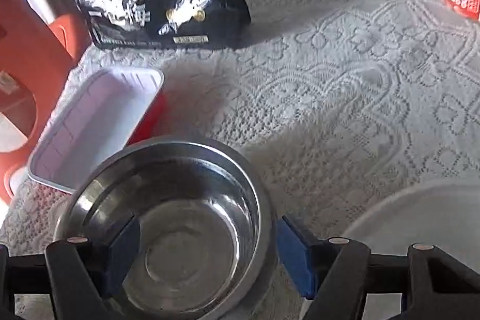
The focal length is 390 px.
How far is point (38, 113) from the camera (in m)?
0.67
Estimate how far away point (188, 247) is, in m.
0.31
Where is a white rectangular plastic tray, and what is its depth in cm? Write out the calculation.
Pixel: (105, 111)
Endpoints: (49, 186), (139, 68)
Apparent size = √((139 - 49)² + (186 - 68)²) = 148 px
Real size ≈ 17.6 cm
Distance = focal length × real size / apparent size = 390 × 17.6 / 148 = 46.4 cm
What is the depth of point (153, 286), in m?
0.30
